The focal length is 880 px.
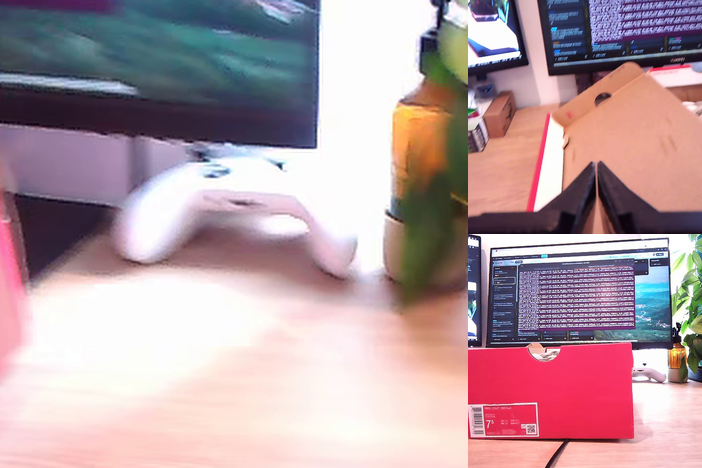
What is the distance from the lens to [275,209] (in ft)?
1.86

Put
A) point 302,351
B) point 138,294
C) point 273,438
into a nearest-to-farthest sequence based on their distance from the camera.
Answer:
point 273,438 < point 302,351 < point 138,294

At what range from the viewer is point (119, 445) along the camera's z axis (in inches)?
15.68

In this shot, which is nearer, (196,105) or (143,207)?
(196,105)

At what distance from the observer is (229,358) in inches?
18.23

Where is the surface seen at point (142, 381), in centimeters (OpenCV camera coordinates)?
(-4.6, 7.4, 44.5)

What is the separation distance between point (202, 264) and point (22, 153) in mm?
173

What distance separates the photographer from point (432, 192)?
19.02 inches

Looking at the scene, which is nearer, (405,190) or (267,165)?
(405,190)

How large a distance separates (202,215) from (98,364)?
167 millimetres

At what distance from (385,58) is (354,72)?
0.074 feet

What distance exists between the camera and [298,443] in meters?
0.39

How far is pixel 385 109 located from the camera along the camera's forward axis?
0.52 m

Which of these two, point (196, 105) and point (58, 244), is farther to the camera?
point (58, 244)

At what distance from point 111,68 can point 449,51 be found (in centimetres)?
16.3

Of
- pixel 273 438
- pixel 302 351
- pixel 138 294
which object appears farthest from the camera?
pixel 138 294

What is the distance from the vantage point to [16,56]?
0.46m

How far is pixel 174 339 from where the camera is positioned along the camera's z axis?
485 millimetres

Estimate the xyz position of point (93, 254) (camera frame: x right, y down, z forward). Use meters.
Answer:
(-0.090, 0.014, 0.593)

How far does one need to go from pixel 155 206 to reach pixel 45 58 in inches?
5.55

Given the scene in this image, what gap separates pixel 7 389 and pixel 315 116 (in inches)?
7.91

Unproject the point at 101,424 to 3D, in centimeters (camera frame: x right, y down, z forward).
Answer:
(-6.1, 8.9, 41.5)

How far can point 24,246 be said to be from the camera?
0.59m
